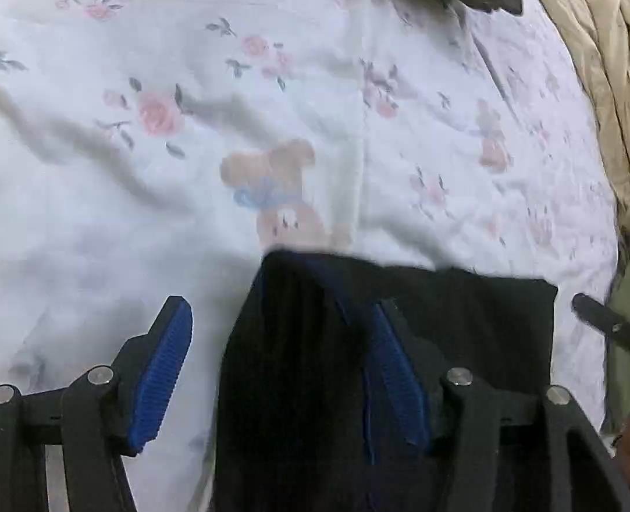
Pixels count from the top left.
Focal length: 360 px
Identify whichever of point (536,300) and point (13,9) lies farther from the camera.
A) point (536,300)
B) point (13,9)
Answer: A
Depth of point (133,41) from the viewer?
A) 11.5 inches
B) 5.2 inches
C) 7.8 inches
D) 3.5 inches
Answer: B
Please give distance of point (22,213) from point (133,41).
A) 7.1 inches
B) 2.1 inches
C) 3.9 inches
D) 1.2 inches
Answer: C
So how far away from us is point (484,293) in this picture?
A) 3.8 inches
B) 14.6 inches
C) 7.5 inches
D) 28.6 inches
Answer: C
how far away is point (22,213) from the camera in this shot
A) 31.9 inches
B) 3.7 inches
C) 7.6 inches
D) 15.6 inches
Answer: B
What's the range from the camera to point (257,424)?
A) 1.9 inches
B) 3.2 inches
C) 5.3 inches
Answer: C
Depth of point (396,123) from the viewer?
A) 14.2 inches
B) 5.3 inches
C) 8.7 inches
D) 23.3 inches
Answer: C
How far apart, point to point, are point (536,300) and point (13,9)?
A) 6.4 inches
B) 57.5 inches
C) 27.6 inches
D) 13.2 inches
Answer: D
